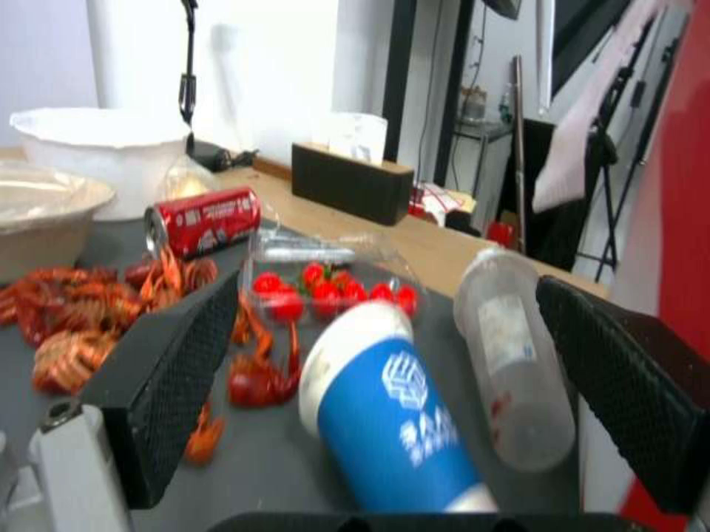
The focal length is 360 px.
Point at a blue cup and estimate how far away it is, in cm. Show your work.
Location: (392, 414)
Endpoints: (330, 452), (440, 401)
Size in the image = √((440 - 330)² + (452 - 401)²) = 121 px
Physical size ≈ 7.1 cm
Depth = focal length · physical size / size in the image = 360 · 7.1 / 121 = 21.1 cm
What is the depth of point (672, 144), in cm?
17.3
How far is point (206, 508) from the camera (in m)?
0.220
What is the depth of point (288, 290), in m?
0.379
